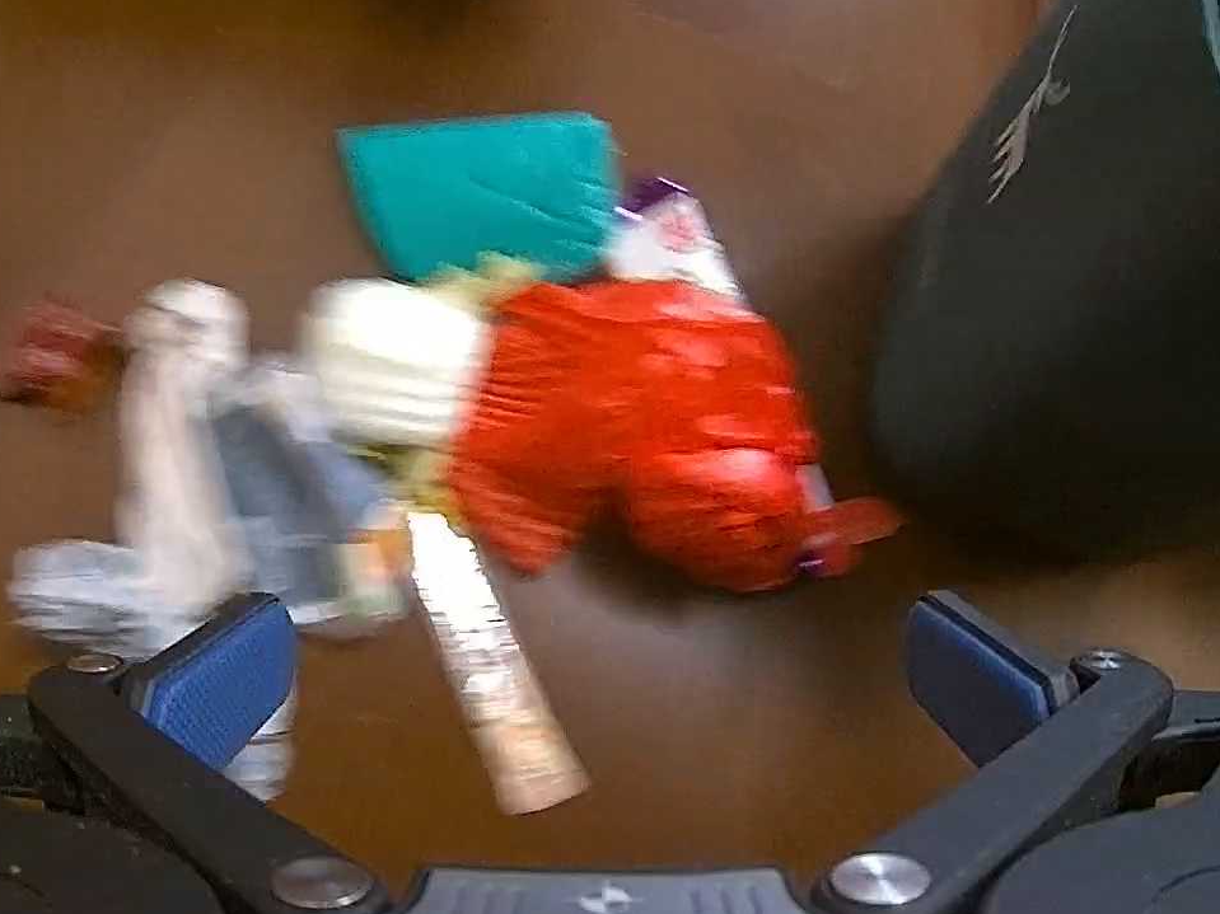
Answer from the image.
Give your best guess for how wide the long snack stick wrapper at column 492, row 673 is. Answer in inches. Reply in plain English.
From the image, the width of the long snack stick wrapper at column 492, row 673 is estimated at 1.4 in.
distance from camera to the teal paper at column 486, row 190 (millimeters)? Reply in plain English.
Measured from the camera, the teal paper at column 486, row 190 is 431 mm away.
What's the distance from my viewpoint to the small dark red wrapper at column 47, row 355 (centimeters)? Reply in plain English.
Seen from the camera, the small dark red wrapper at column 47, row 355 lies at a depth of 37.8 cm.
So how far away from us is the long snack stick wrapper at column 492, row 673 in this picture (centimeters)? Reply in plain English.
The long snack stick wrapper at column 492, row 673 has a depth from the camera of 39.6 cm.
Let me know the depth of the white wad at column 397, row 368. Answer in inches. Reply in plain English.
Along the camera's viewing axis, the white wad at column 397, row 368 is 15.5 in out.
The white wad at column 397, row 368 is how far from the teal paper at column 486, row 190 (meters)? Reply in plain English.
The vector from the teal paper at column 486, row 190 to the white wad at column 397, row 368 has a length of 0.097 m.
